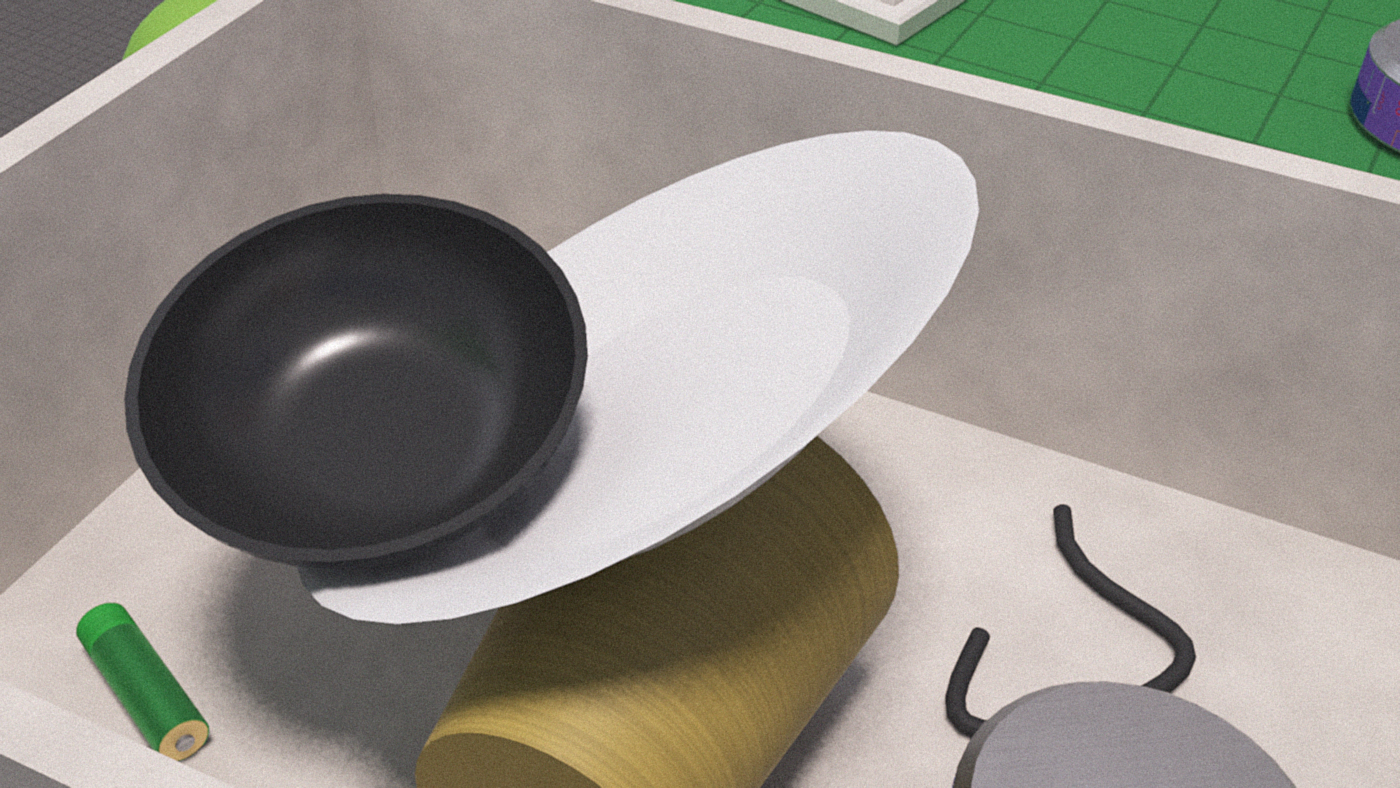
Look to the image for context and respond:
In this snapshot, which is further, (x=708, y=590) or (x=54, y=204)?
(x=54, y=204)

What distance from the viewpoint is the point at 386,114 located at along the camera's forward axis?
53.6 cm

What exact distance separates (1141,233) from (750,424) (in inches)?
6.29

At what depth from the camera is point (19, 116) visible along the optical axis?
83.53 inches

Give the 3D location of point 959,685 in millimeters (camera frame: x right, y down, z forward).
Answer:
(70, 79, 417)

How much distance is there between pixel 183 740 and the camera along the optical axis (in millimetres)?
391

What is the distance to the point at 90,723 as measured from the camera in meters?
0.263

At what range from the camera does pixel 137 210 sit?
440mm

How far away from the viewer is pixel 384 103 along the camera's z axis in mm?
533

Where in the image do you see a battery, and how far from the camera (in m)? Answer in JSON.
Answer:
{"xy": [142, 681], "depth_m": 0.398}

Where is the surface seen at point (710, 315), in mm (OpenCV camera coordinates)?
(3, -20, 396)

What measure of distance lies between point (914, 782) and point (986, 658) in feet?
0.159

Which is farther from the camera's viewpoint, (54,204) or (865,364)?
(54,204)

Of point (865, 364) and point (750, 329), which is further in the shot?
point (750, 329)

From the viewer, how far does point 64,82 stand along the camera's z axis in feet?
7.200

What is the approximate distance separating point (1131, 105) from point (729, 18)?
275 mm

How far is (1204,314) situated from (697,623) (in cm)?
19.6

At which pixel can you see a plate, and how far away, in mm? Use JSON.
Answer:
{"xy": [705, 358], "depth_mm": 377}

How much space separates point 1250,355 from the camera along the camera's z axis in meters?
0.446
